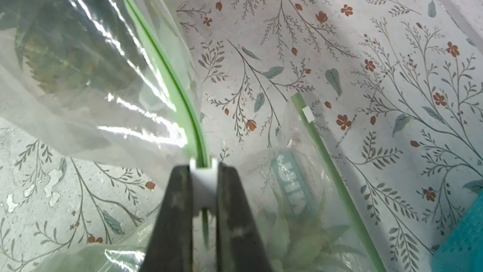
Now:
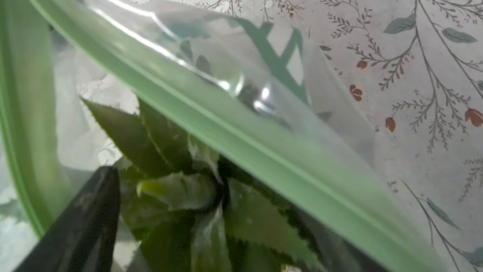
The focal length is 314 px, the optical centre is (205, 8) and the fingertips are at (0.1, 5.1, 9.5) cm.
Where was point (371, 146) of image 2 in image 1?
[206, 22]
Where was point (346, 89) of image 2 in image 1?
out of view
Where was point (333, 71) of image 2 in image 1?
out of view
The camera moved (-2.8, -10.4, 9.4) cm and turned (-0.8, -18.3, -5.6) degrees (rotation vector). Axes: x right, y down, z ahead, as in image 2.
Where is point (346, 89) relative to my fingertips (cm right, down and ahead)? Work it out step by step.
Same point in image 1: out of view, so can't triangulate
Estimated depth: about 31.6 cm
Right of the camera: about 14.2 cm
Down from the camera: about 7.7 cm
Offset = (right, down, depth) - fingertips = (14.2, 7.7, 31.6) - (0.1, 5.1, 9.5) = (14.1, 2.6, 22.1) cm
Between the fingers? no
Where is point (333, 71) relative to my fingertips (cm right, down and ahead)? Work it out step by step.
Same point in image 1: out of view, so can't triangulate
Estimated depth: about 32.6 cm
Right of the camera: about 13.3 cm
Down from the camera: about 6.1 cm
Offset = (right, down, depth) - fingertips = (13.3, 6.1, 32.6) - (0.1, 5.1, 9.5) = (13.2, 1.0, 23.1) cm
Between the fingers? no
